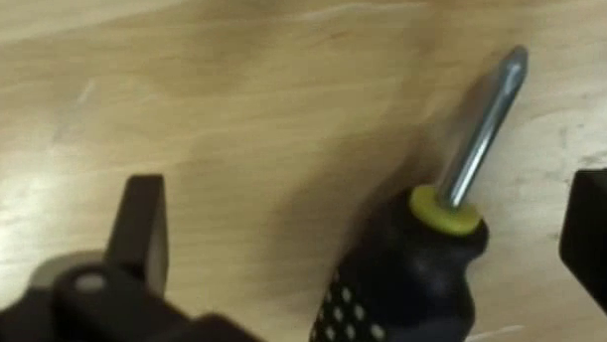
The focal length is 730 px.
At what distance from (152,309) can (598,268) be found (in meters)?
0.094

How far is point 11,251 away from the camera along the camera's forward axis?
22.0 centimetres

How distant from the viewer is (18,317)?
0.108 m

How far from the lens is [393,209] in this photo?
223 millimetres

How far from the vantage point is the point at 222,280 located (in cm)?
23.8

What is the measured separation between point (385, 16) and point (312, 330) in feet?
0.352

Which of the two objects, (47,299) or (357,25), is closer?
(47,299)

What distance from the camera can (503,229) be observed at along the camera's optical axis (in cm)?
24.7

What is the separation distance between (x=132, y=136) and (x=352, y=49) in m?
0.068

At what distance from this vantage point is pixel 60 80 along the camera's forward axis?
19.8 cm

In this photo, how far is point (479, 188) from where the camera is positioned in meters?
0.238

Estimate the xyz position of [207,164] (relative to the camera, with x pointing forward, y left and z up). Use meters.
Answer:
(0.217, 0.029, 0.002)

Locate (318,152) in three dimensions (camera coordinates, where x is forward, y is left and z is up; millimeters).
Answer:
(221, -4, 6)

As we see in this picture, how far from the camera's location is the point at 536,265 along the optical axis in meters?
0.258

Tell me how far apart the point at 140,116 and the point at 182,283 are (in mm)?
61

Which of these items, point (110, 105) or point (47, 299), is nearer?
point (47, 299)

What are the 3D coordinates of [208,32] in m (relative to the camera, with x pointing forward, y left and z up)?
(0.198, 0.026, 0.038)

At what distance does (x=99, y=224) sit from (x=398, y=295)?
92 millimetres

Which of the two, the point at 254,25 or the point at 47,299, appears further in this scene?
the point at 254,25

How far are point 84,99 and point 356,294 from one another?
98 millimetres

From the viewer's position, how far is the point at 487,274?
257 millimetres
